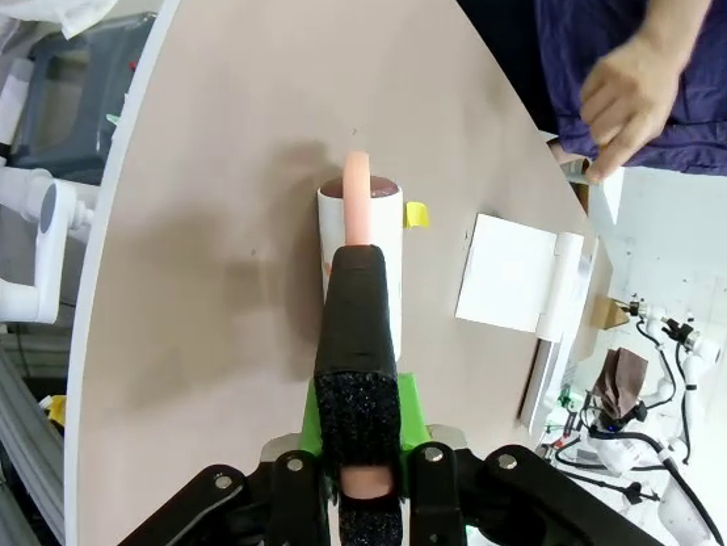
If I'm looking through this camera, how far away is the lint roller located at (364,230)? (in millimeters) Roughly is fine.
Answer:
roughly 180 millimetres
Pick the nearer of the surface at (445,271) and the yellow scrap located at (415,213).
Answer:
the yellow scrap located at (415,213)
the surface at (189,29) or the surface at (719,486) nearer to camera
Answer:
the surface at (189,29)
Depth of the surface at (307,457) from the viewer? (in millimeters) Roughly is fine.
Answer:
roughly 105 millimetres
